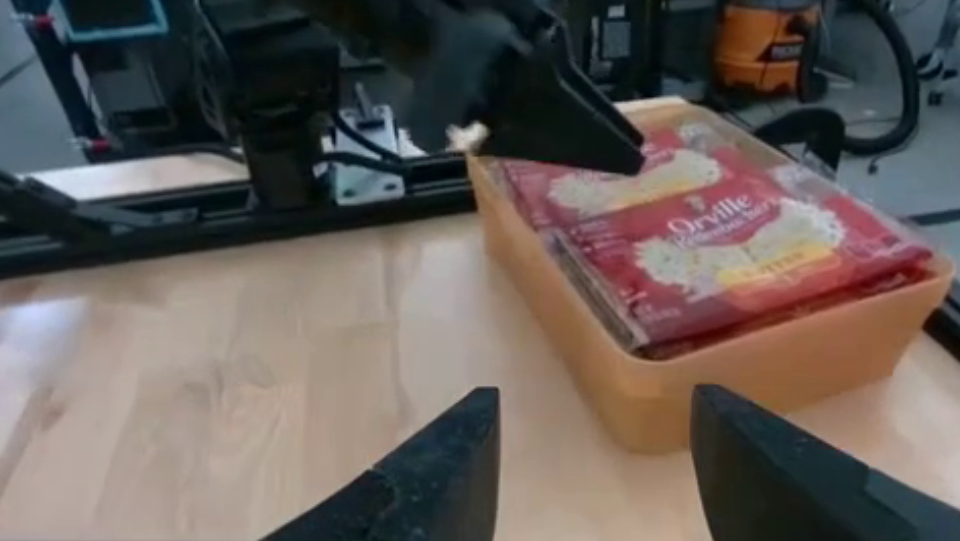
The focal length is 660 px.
**Question:** To grab the bin seen at <771, 365>, do I steer left or right?
**Answer:** right

**Question:** What's the approach distance from the fingertips to the bin seen at <771, 365>?
**Answer:** 166 millimetres

